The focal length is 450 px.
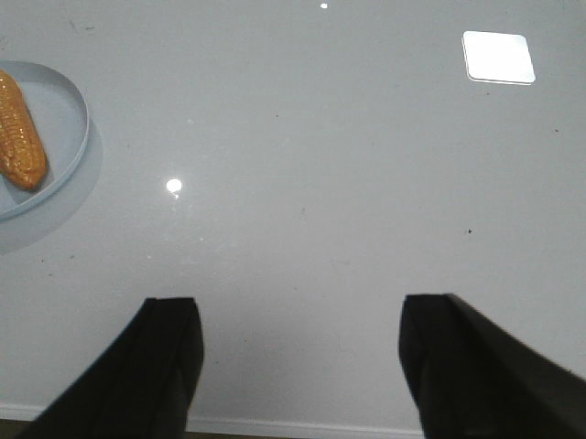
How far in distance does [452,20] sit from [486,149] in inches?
7.43

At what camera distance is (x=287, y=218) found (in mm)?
406

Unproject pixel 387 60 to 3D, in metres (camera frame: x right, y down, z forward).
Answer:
(0.109, -0.166, 0.507)

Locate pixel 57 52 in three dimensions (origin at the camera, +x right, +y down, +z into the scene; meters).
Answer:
(-0.251, -0.169, 0.491)

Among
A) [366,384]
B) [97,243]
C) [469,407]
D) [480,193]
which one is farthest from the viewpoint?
[480,193]

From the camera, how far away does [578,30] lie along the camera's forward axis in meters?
0.545

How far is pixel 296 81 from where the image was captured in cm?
48.5

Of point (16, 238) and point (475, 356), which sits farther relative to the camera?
point (16, 238)

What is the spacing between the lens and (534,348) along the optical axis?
35.9 cm

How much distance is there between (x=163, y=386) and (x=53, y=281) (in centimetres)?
33.6

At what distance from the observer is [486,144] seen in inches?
17.94

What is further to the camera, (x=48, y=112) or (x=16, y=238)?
(x=48, y=112)

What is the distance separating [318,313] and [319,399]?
6.4 cm

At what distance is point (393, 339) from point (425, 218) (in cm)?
11.7

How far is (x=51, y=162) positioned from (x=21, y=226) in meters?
0.067

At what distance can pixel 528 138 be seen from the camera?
461 millimetres

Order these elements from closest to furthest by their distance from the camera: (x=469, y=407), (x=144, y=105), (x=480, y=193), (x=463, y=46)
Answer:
1. (x=469, y=407)
2. (x=480, y=193)
3. (x=144, y=105)
4. (x=463, y=46)

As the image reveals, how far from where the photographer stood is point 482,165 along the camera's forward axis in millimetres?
443

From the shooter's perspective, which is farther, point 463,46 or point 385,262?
point 463,46

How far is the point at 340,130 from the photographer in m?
0.456

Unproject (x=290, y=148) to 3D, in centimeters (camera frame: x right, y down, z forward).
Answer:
(0.1, -5.9, 44.2)

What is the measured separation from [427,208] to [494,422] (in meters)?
0.357

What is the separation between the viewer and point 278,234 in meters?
0.397
